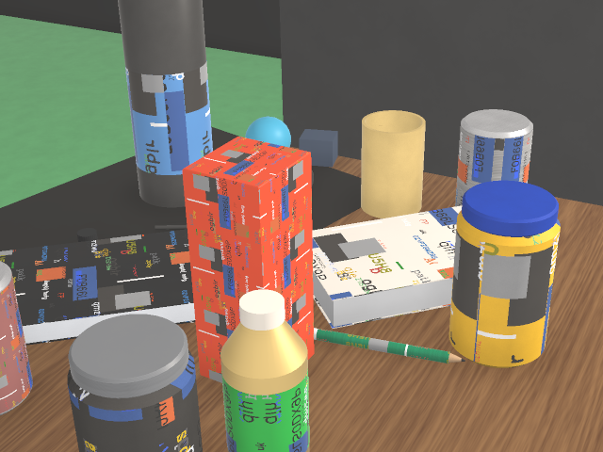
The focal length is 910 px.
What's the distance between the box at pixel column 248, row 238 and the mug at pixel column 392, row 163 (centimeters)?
Around 34 cm, point to point.
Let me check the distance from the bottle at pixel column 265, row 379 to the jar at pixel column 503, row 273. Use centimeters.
Looks like 22 cm.
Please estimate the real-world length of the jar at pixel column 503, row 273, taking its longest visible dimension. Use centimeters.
Roughly 15 cm at its longest.
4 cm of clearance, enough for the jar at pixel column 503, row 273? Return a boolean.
False
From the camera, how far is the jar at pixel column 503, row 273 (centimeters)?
I'd say 70 cm.
